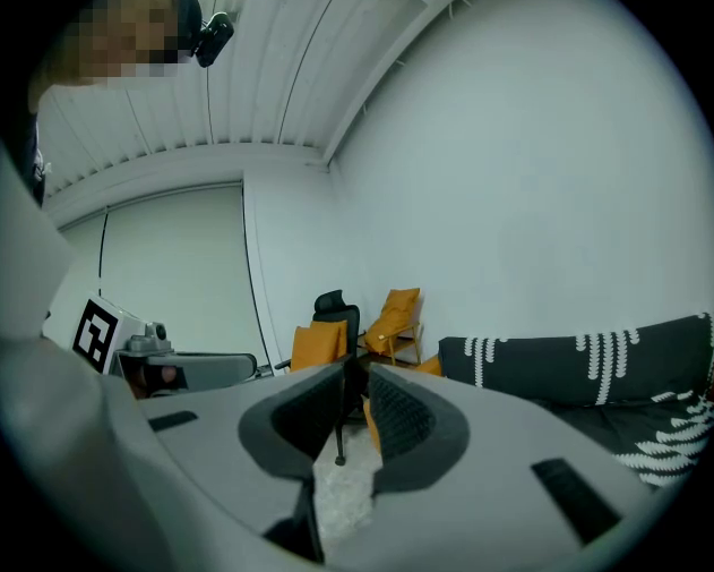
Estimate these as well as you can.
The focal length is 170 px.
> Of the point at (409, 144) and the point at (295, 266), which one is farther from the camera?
The point at (295, 266)
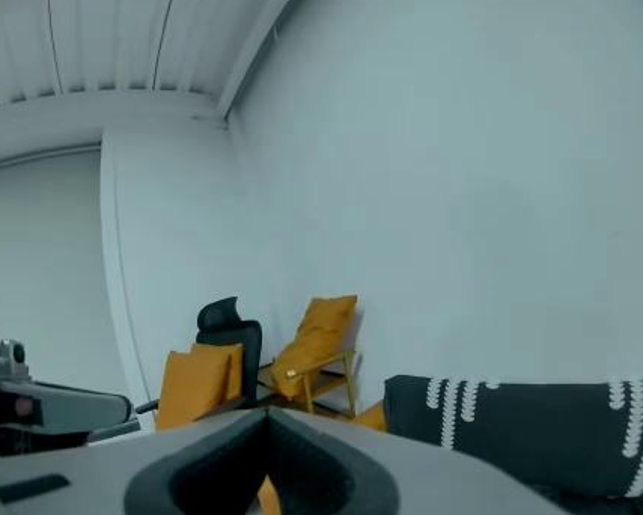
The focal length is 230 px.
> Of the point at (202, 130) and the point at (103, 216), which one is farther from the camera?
The point at (202, 130)
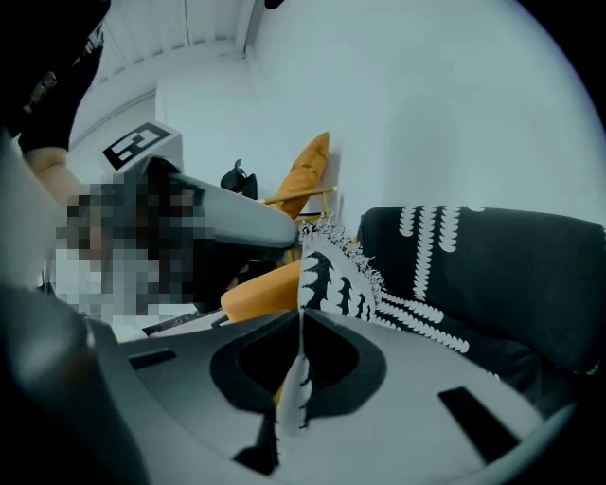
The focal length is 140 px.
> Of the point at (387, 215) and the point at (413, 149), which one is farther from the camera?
The point at (387, 215)
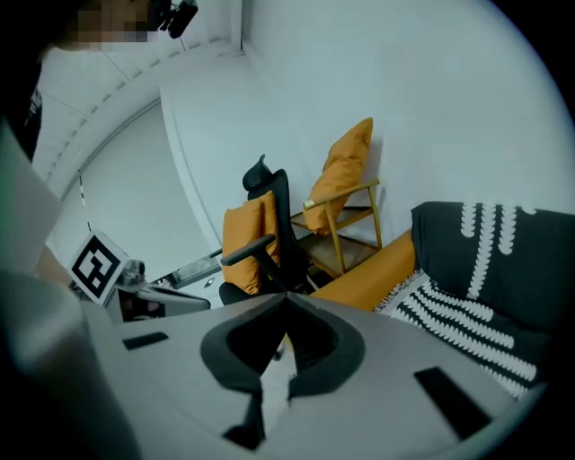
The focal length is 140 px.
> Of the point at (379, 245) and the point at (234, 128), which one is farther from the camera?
The point at (234, 128)
